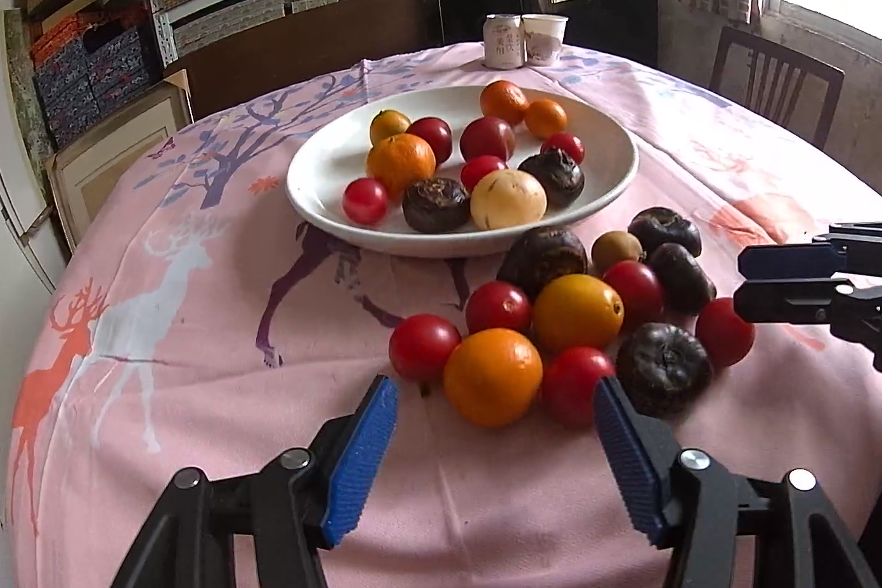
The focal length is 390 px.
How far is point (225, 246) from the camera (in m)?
0.244
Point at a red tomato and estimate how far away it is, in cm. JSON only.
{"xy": [571, 377], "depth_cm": 13.6}
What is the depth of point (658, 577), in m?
0.093
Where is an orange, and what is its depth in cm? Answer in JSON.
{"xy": [494, 371], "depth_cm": 13.4}
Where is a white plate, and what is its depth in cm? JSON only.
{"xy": [328, 162], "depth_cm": 28.7}
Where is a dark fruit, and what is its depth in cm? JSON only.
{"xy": [663, 368], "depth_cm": 14.0}
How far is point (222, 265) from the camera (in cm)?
22.8
